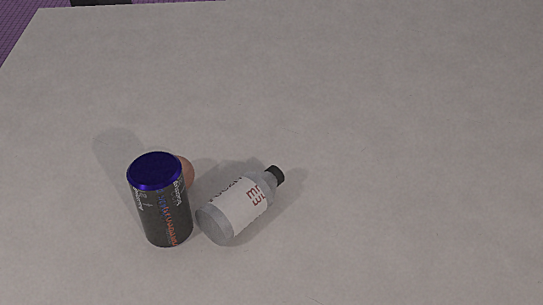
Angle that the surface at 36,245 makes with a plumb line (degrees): 90
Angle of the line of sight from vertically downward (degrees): 47
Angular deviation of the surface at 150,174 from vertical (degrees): 90
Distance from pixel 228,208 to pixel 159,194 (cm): 9.5
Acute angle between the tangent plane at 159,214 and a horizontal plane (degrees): 90
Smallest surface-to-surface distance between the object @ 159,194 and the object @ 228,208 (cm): 0.6
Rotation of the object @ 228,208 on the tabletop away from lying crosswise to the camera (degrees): 48
